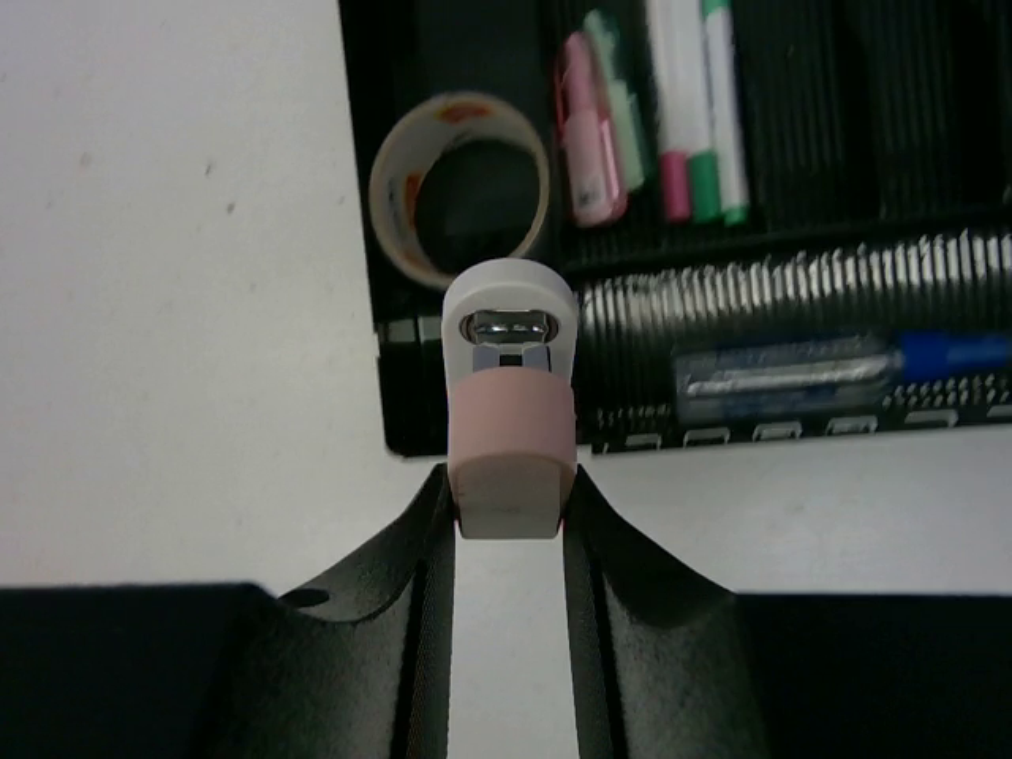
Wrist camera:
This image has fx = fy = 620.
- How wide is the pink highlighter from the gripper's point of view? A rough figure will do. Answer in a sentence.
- The estimated width of the pink highlighter is 2 cm.
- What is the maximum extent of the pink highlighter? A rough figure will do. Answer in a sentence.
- In real life, the pink highlighter is about 9 cm long.
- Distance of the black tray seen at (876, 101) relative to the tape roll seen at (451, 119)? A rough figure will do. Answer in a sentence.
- The real-world distance between the tape roll seen at (451, 119) and the black tray seen at (876, 101) is approximately 18 cm.
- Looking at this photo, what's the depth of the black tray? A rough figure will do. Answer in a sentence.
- The distance from the camera to the black tray is 26 cm.
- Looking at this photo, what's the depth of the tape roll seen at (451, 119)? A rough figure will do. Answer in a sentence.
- The estimated depth of the tape roll seen at (451, 119) from the camera is 28 cm.
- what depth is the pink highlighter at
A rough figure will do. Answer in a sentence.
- The camera depth at the pink highlighter is 27 cm.
